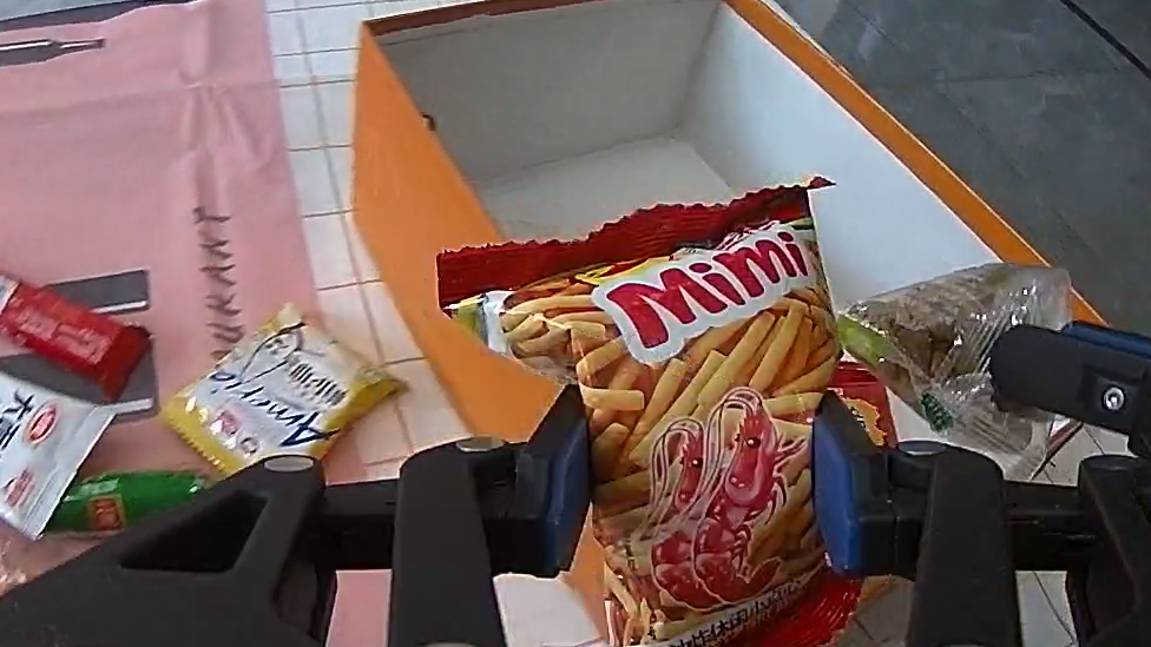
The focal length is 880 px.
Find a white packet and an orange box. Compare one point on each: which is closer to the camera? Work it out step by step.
White packet: at (1, 437), depth: about 24.4 cm
Orange box: at (552, 113), depth: about 44.5 cm
Depths: 24.4 < 44.5
Closer: white packet
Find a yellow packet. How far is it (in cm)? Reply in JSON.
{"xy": [290, 384], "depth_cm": 31.7}
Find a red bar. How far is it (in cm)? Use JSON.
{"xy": [100, 348], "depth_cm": 29.4}
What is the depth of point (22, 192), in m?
0.34
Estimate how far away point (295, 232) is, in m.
0.39
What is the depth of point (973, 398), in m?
0.19
